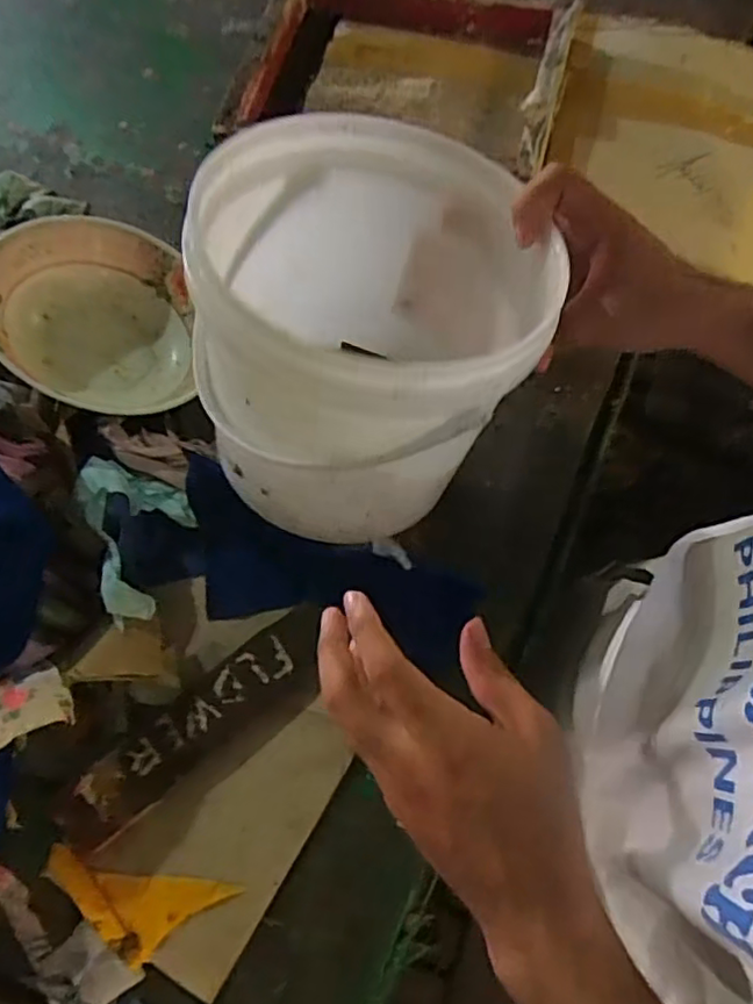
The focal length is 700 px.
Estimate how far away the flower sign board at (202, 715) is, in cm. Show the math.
Endpoints: (59, 827), (316, 643)
Physical size ≈ 23.9 cm
Size in the image = √((316 − 59)² + (827 − 643)²) = 316 px
Depth = focal length × physical size / size in the image = 700 × 23.9 / 316 = 52.9 cm
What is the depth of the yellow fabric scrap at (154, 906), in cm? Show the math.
Endpoints: (50, 850), (239, 894)
Physical size ≈ 13.5 cm
Size in the image = √((239 − 50)² + (894 − 850)²) = 194 px
Depth = focal length × physical size / size in the image = 700 × 13.5 / 194 = 48.7 cm
